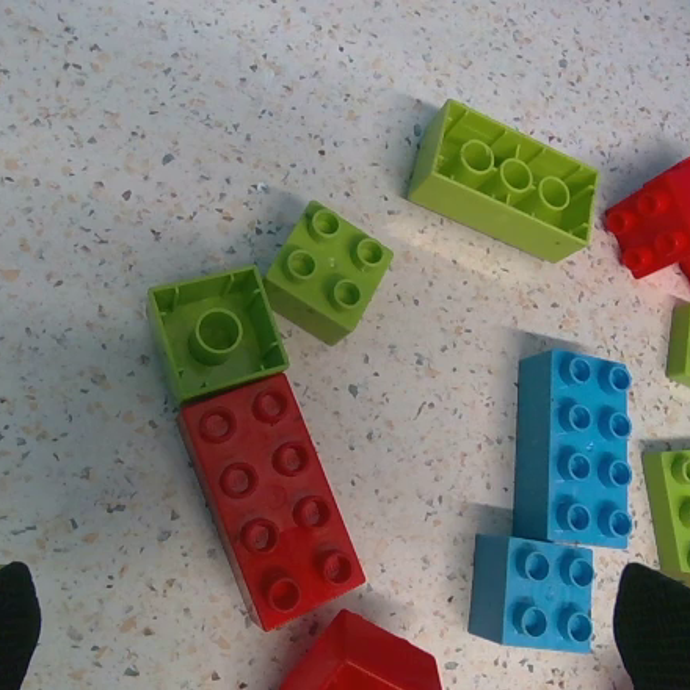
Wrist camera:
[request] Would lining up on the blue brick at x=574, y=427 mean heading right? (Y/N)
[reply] Y
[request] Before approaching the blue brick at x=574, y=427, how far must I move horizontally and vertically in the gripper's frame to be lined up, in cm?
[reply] right: 7.9, then down: 3.1
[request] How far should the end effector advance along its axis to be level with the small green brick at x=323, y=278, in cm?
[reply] 11.1
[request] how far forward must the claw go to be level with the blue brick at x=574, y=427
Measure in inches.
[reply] 4.0
